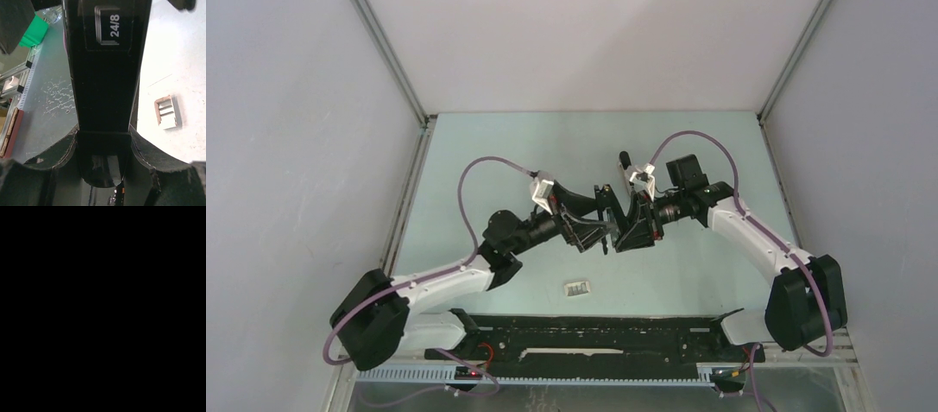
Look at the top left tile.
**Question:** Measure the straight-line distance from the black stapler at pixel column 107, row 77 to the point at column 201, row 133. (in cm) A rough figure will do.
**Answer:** 28

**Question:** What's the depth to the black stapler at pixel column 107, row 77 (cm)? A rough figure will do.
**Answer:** 8

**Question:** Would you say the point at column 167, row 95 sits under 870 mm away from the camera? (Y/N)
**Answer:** Y

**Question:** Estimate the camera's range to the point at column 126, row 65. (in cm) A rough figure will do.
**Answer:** 7

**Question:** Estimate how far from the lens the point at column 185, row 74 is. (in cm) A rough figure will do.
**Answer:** 35

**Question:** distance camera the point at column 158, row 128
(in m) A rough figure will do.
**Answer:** 0.35

